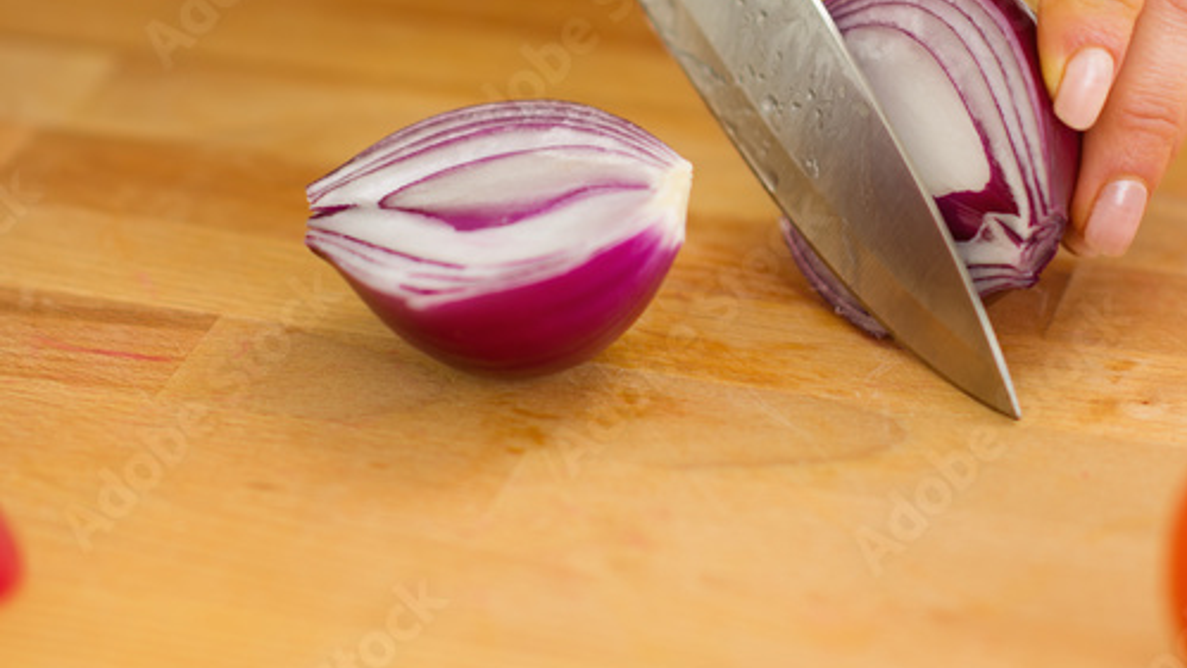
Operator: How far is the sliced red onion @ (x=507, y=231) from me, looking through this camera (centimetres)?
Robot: 69.3cm.
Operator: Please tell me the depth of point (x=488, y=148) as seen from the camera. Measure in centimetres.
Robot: 70.3cm.
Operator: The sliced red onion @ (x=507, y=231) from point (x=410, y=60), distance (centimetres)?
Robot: 19.6cm.
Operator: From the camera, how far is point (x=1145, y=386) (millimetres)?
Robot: 721mm.
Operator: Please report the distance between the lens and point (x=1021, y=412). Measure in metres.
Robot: 0.708m.
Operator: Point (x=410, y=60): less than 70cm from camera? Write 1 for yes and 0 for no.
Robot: 0
